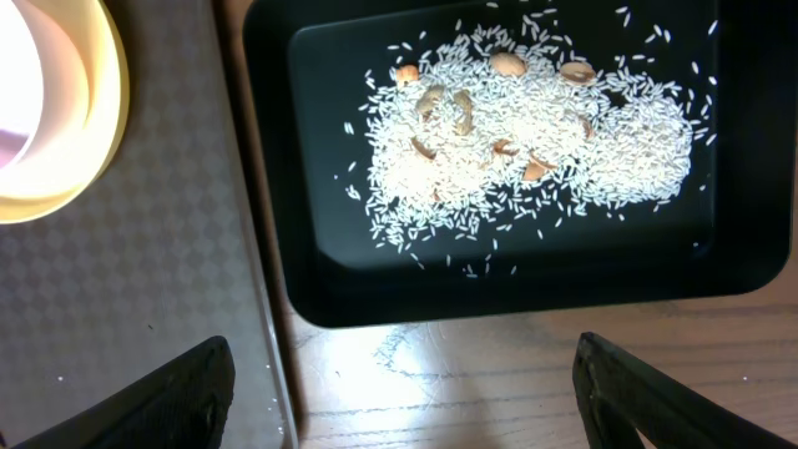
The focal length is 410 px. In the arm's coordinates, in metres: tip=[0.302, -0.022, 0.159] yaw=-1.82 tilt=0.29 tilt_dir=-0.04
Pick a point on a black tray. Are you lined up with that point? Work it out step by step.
Black tray: at (607, 261)
Where the gripper would land: (412, 238)
Offset right in the picture ≈ 0.125 m
Offset up in the picture ≈ -0.013 m
Picture right, in the arm's axes = (cos(yaw), sin(yaw)) = (cos(-1.82), sin(-1.82)) = (-0.247, -0.969)
Picture up, in the arm's axes = (-sin(yaw), cos(yaw)) = (0.969, -0.247)
Move = offset right * picture right + offset up * picture up = 0.125 * (-0.247, -0.969) + (-0.013) * (0.969, -0.247) = (-0.043, -0.118) m
Target = tip + move = (0.302, -0.022) + (-0.043, -0.118) = (0.259, -0.140) m
Length of the move = sqrt((-0.043)^2 + (-0.118)^2) = 0.126 m
Lined up (within 0.02 m)? 0.126 >= 0.02, so no
